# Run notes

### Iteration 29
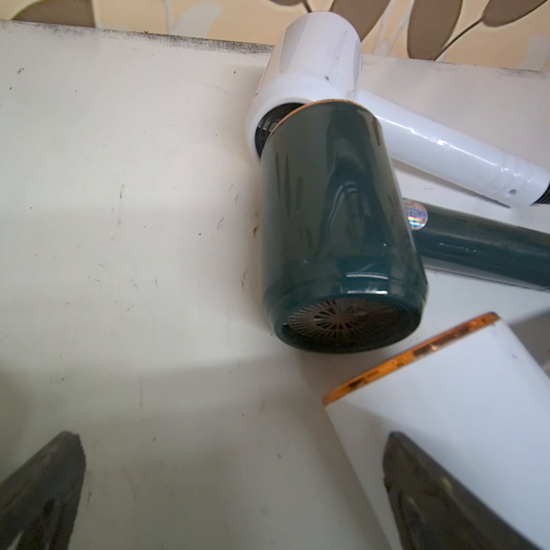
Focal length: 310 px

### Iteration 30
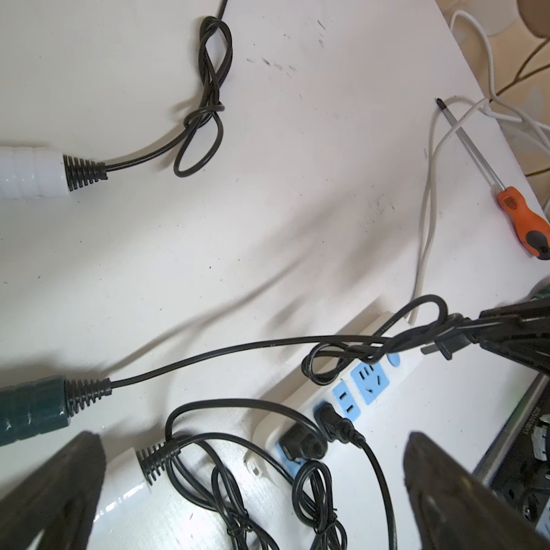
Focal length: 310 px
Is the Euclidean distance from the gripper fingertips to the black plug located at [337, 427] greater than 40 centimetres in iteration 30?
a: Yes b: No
b
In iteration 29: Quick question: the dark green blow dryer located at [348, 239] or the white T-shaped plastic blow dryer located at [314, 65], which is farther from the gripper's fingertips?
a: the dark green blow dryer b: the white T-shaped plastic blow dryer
b
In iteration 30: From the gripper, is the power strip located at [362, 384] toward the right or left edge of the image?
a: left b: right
b
